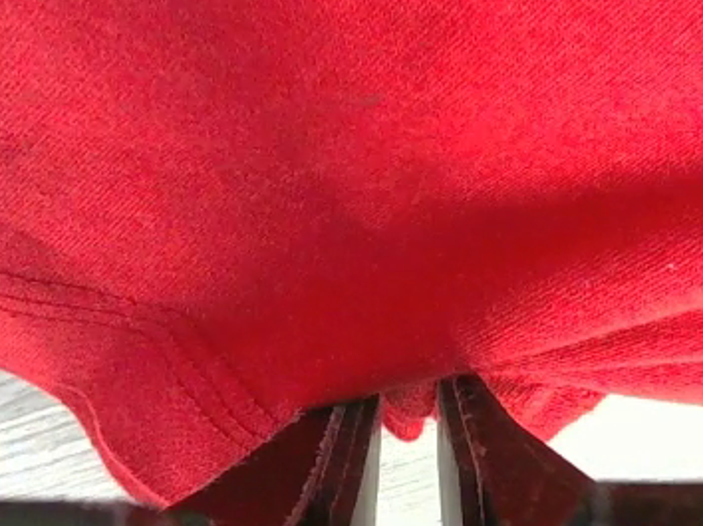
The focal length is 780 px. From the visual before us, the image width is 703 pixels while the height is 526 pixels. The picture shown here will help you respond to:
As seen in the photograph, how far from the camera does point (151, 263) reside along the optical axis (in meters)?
0.140

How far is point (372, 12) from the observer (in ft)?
0.372

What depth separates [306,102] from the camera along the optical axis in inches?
4.82

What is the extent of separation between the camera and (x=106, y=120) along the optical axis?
124 millimetres

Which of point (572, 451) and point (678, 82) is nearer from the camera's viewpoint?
point (678, 82)

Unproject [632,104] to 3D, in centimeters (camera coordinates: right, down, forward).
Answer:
(4.5, -2.6, 12.3)

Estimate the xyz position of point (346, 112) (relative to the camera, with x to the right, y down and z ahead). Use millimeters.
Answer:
(-1, -24, 123)

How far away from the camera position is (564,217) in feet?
0.428

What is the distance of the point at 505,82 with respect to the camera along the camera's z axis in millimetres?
120

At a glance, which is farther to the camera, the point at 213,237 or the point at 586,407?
the point at 586,407

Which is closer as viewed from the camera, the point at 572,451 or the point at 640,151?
the point at 640,151

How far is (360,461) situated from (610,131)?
70 millimetres

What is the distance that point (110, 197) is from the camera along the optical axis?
0.132 meters

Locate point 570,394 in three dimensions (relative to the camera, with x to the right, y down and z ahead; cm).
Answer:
(4.5, 2.7, 15.6)

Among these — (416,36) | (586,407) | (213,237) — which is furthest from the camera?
(586,407)

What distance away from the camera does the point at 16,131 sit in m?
0.125

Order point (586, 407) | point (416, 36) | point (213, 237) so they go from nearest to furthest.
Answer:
point (416, 36) → point (213, 237) → point (586, 407)

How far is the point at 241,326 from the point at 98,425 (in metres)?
0.036

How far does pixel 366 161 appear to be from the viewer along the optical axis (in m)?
0.129

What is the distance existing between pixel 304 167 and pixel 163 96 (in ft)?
0.080

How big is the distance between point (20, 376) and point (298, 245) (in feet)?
0.194

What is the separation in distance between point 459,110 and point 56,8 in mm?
60

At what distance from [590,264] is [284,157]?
0.178 ft
